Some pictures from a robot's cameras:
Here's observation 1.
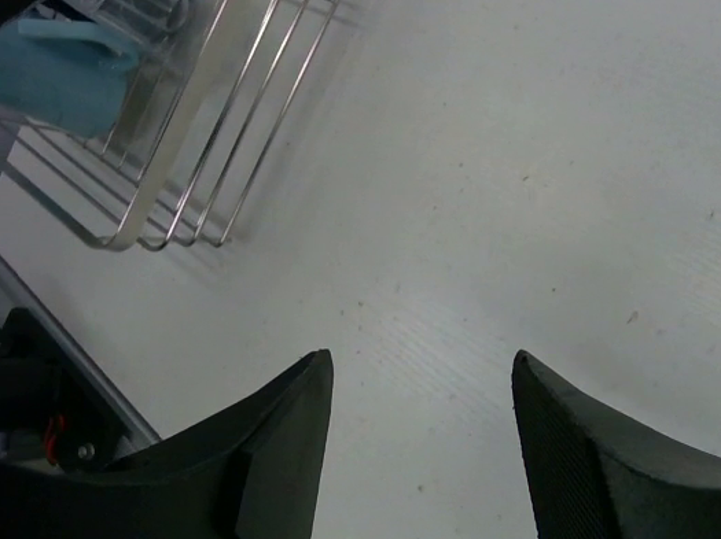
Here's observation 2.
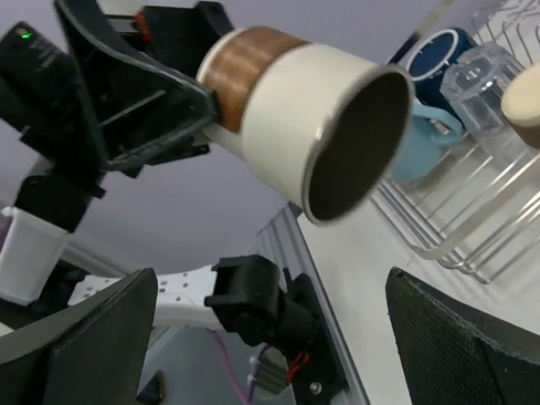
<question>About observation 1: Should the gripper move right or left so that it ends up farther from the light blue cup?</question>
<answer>Right.</answer>
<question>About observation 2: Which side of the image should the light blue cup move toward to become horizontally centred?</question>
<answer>Left.</answer>
